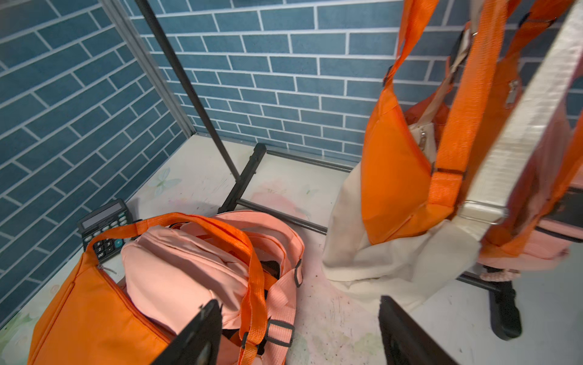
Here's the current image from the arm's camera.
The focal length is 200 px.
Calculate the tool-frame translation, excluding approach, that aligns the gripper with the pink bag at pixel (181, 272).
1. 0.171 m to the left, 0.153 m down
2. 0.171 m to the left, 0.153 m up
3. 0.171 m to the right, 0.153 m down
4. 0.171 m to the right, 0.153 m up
1. 0.171 m to the left, 0.153 m down
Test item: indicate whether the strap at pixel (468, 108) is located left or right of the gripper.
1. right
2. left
1. right
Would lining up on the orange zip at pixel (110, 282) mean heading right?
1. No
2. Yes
1. No
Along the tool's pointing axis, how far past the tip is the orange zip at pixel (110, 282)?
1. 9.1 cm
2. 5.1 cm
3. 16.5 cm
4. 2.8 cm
3. 16.5 cm
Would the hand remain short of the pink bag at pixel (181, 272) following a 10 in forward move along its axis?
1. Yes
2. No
2. No
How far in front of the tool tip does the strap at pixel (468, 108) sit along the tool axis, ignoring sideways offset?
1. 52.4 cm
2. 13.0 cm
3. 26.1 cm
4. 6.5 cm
2. 13.0 cm
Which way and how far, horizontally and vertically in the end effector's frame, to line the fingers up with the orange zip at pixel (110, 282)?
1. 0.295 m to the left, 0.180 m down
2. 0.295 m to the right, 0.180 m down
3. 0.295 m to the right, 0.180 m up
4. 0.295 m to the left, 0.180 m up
1. 0.295 m to the left, 0.180 m down
